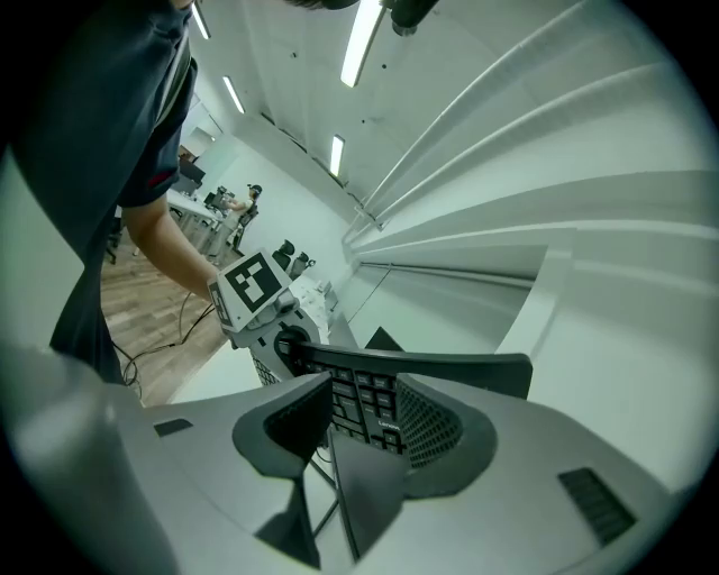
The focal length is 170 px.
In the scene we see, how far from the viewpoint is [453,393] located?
6.9 centimetres

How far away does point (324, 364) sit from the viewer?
0.188 m

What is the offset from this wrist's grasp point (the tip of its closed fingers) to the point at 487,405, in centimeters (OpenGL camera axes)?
(6.0, 0.4, 5.4)

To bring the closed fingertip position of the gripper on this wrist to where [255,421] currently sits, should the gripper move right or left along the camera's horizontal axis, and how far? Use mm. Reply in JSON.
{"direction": "left", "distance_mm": 34}

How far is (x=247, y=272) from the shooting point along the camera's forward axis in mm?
170

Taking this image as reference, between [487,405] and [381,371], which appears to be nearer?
[487,405]

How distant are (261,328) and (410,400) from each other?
0.187 meters

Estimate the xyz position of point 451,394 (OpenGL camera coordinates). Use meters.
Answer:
(0.044, -0.052, -0.068)

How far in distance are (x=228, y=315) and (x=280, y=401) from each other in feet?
0.448

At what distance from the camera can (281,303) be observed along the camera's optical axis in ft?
0.660

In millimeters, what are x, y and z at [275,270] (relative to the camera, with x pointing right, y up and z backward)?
(-105, 22, -199)

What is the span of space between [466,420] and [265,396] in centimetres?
8.6

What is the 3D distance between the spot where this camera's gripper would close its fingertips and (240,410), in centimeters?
6.9

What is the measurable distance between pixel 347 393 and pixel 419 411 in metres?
0.115

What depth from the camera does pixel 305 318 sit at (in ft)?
0.806

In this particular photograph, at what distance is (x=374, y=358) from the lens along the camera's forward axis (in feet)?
0.486

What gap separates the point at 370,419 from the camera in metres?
0.160

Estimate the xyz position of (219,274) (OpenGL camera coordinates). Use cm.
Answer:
(-14.7, 1.4, -14.8)

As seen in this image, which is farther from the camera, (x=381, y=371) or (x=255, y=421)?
(x=381, y=371)

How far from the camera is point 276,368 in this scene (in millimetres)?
193

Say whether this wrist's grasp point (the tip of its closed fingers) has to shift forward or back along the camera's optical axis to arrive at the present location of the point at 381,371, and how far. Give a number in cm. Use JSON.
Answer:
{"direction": "forward", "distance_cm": 3.9}

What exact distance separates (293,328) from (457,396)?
217mm

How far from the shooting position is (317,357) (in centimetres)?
19.2

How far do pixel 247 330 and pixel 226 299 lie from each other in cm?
5.0
